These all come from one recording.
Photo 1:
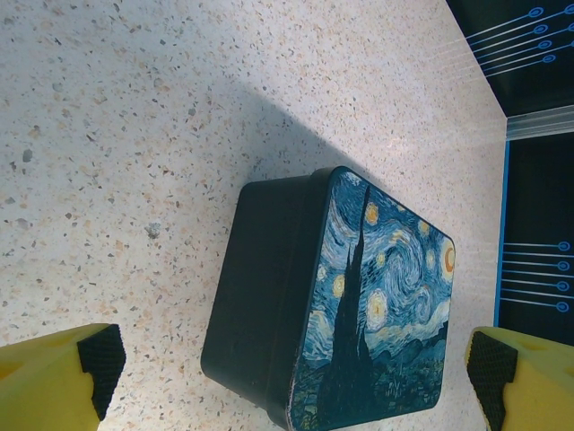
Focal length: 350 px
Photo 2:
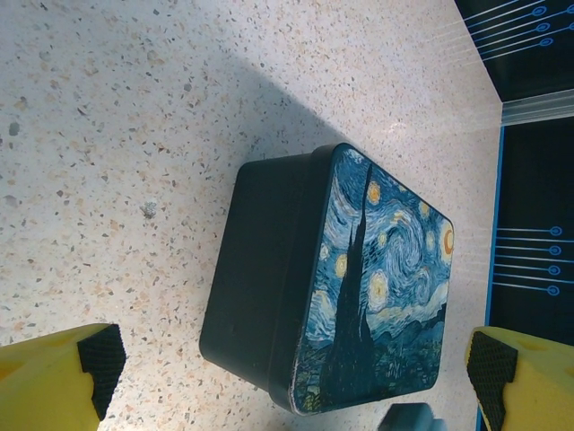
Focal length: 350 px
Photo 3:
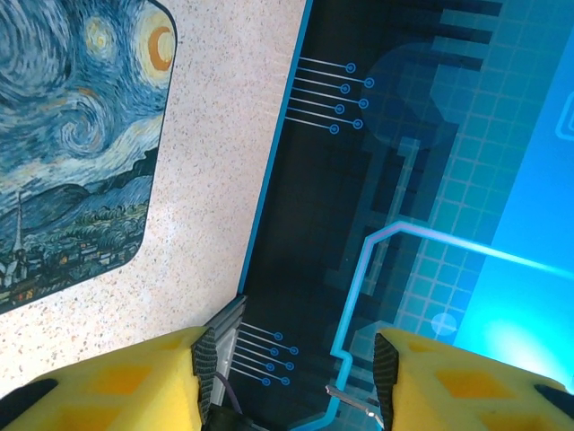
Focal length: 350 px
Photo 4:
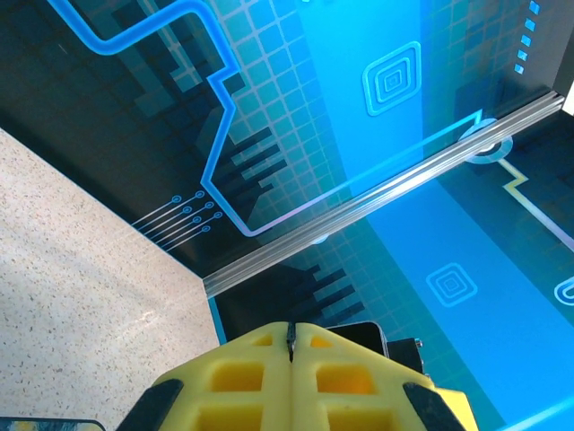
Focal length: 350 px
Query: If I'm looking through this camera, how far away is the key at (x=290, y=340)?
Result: 79 millimeters
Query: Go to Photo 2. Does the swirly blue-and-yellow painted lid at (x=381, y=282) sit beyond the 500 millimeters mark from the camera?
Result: nope
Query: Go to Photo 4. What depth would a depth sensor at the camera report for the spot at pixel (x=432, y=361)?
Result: 641 millimeters
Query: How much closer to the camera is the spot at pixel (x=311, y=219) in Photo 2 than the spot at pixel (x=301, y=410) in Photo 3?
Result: 566 millimeters
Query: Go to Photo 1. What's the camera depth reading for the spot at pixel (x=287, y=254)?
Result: 177 millimeters
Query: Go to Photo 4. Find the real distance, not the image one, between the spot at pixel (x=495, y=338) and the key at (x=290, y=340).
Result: 694 millimeters
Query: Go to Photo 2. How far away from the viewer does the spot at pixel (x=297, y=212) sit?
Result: 172 millimeters
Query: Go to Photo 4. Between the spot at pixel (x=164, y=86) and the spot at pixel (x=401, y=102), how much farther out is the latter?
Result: 198 millimeters
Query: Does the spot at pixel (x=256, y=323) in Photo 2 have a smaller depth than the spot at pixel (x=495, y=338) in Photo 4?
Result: yep
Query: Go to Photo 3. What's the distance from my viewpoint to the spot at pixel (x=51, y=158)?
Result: 125 millimeters
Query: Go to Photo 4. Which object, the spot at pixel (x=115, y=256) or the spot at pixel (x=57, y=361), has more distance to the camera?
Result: the spot at pixel (x=115, y=256)
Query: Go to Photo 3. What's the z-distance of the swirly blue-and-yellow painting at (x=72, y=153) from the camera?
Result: 132 millimeters
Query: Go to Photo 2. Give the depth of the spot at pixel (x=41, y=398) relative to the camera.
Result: 66 millimeters
